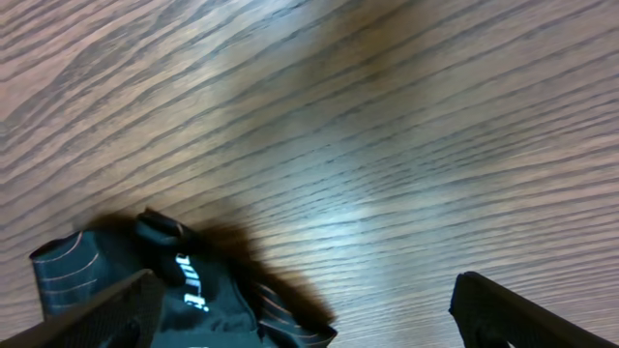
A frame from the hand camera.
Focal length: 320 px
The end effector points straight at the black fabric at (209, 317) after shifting 5.7cm to the left and 8.1cm down.
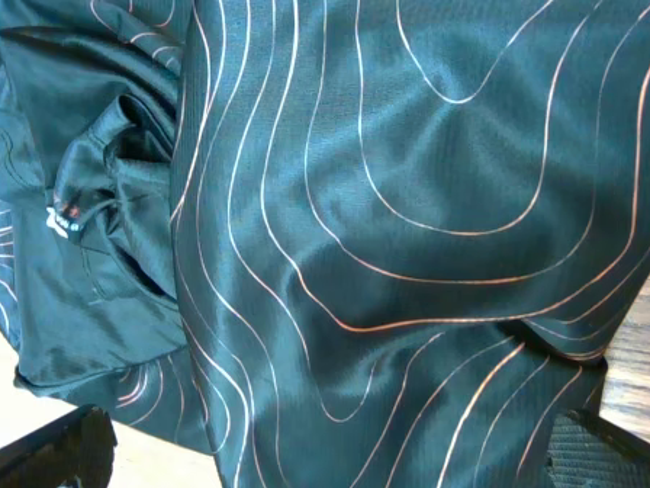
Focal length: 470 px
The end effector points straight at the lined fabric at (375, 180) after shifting 1.3cm to the right and 3.4cm up.
